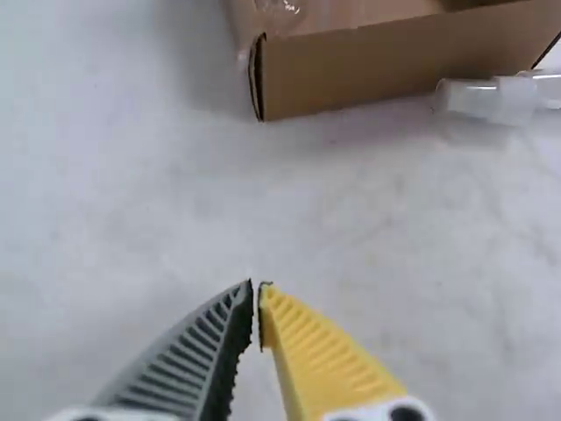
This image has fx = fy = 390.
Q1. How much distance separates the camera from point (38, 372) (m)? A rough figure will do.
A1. 0.15 m or so.

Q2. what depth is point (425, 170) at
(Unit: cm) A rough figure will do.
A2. Around 19 cm.

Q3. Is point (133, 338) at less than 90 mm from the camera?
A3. no

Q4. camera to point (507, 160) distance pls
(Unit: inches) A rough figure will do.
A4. The depth is 8 in.

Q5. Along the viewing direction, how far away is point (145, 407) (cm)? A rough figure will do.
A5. Its depth is about 8 cm.

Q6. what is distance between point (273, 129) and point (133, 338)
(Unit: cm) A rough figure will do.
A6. roughly 11 cm

